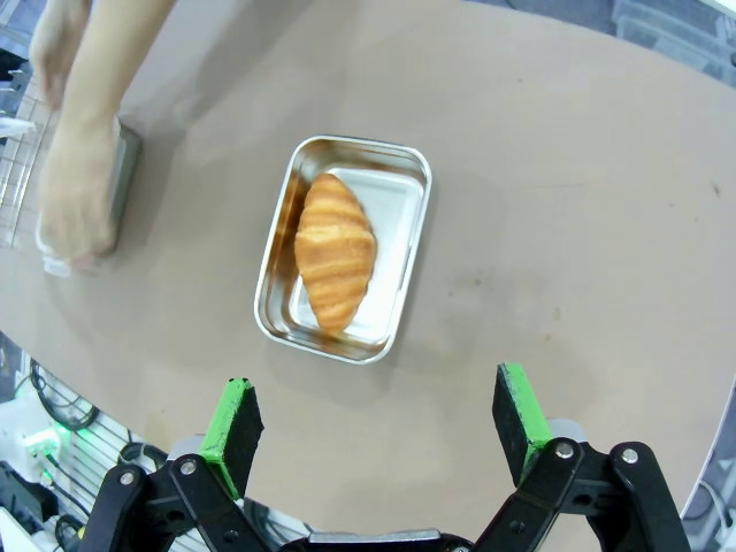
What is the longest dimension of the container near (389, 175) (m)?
0.190 m
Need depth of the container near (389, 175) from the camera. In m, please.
0.388 m
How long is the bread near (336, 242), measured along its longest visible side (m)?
0.124 m
